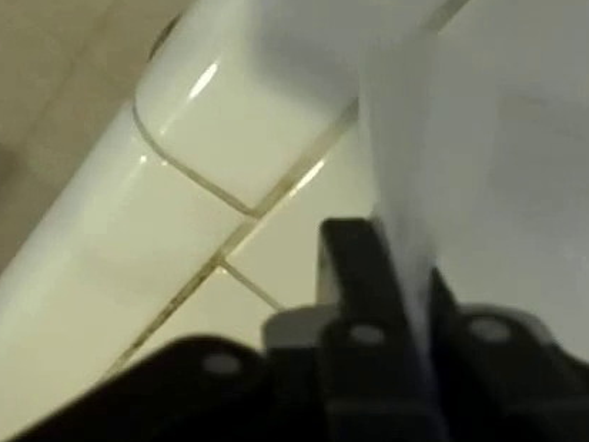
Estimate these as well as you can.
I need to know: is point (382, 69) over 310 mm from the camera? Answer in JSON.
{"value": false}
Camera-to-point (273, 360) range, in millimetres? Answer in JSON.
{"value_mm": 132}
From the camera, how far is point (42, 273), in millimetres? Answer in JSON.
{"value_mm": 288}
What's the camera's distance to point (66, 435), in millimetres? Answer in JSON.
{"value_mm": 106}
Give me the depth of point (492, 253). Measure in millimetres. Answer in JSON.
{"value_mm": 239}
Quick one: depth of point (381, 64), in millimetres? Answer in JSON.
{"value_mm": 218}
